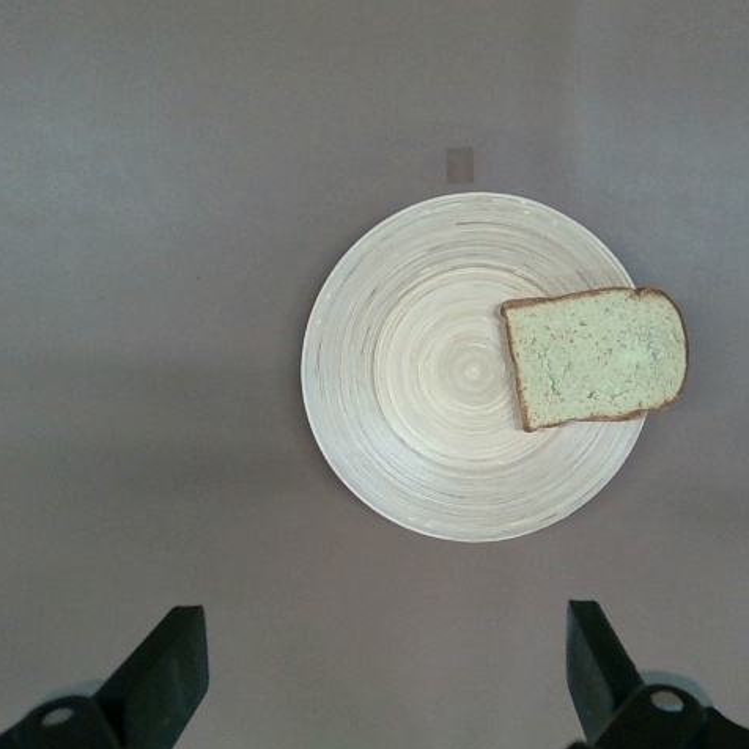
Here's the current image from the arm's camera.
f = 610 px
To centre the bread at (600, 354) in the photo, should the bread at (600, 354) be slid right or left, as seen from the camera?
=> Left
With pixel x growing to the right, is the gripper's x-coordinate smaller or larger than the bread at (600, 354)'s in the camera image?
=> Smaller
